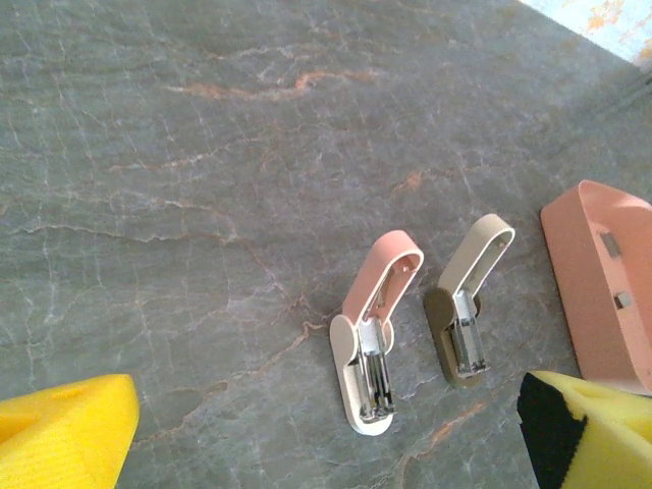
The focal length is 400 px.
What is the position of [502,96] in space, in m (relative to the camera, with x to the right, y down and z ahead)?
(0.197, -0.162, 0.431)

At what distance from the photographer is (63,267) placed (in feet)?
0.60

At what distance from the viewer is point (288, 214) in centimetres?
25.1

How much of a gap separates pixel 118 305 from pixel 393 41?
0.33m

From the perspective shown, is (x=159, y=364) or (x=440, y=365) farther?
(x=440, y=365)

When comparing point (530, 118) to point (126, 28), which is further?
point (530, 118)

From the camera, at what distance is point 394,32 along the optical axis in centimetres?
38.1

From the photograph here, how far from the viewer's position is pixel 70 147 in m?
0.21

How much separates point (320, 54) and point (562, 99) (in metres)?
0.35

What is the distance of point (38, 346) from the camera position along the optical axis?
6.66 inches

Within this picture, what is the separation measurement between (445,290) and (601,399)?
183 mm

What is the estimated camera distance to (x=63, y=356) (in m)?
0.17

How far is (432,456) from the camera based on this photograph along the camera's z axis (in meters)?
0.23

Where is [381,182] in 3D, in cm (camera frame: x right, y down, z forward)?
(4.5, -4.6, 29.8)

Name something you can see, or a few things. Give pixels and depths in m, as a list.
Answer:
- salmon-pink tray (590, 306): 0.316 m
- pale pink stapler (373, 336): 0.222 m

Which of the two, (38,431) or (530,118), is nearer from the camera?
(38,431)

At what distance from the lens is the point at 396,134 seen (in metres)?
0.33

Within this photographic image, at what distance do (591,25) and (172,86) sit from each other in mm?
660
